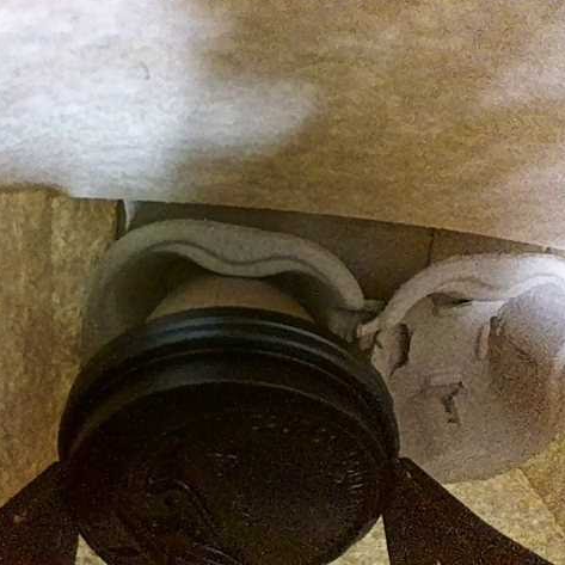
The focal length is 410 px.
**To wedge a folded napkin into the gap between the takeout coffee at (232, 458) and the pale pulp carrier at (493, 351), which side of the takeout coffee at (232, 458) should it go against, from the camera's view: right or left?**
Right

**If the wrist camera rolled 180 degrees about its lens axis, on which side of the pale pulp carrier at (493, 351) would the takeout coffee at (232, 458) appear, right or left?**
Right

